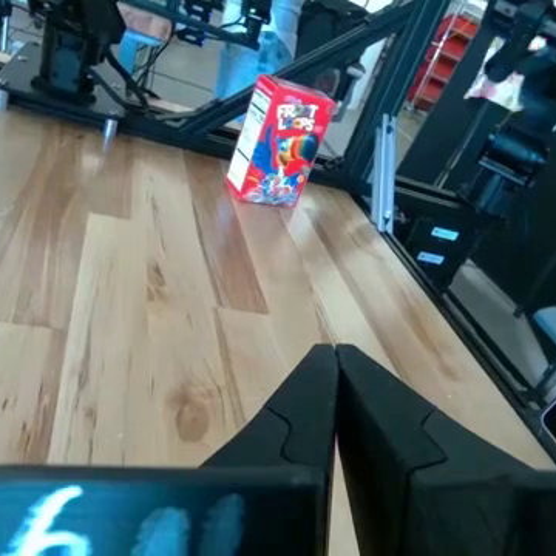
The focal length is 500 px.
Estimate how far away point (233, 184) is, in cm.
52.7
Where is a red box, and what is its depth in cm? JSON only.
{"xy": [288, 115], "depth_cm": 48.2}
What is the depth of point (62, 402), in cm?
23.9
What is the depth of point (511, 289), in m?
2.665
